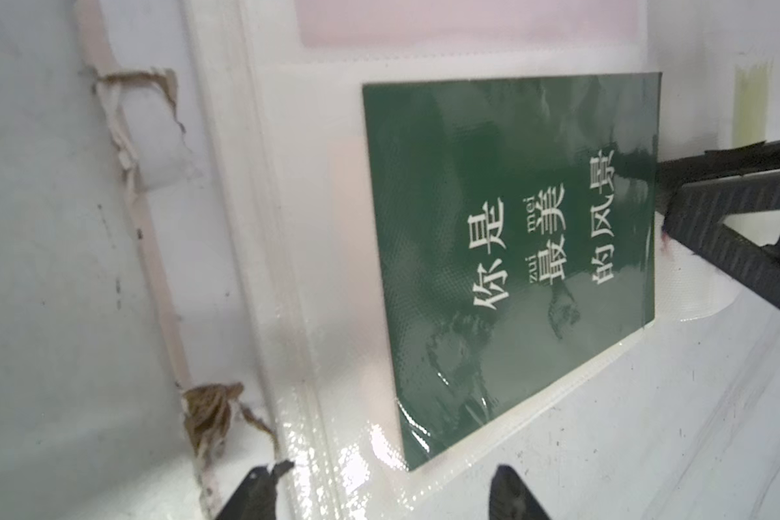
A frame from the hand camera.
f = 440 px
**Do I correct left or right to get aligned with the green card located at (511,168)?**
right

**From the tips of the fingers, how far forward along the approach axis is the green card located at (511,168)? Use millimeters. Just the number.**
64

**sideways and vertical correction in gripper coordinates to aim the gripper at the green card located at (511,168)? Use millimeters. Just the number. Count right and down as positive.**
43, -46

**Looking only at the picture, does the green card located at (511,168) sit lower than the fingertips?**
no

